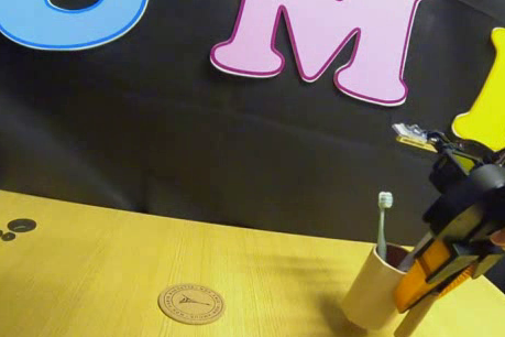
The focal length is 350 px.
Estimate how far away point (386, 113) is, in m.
0.566
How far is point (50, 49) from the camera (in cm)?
48.0
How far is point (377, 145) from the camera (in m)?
0.601
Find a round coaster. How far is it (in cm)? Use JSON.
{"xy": [190, 304], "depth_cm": 46.4}
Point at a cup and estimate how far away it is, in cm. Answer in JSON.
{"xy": [373, 290], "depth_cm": 37.1}
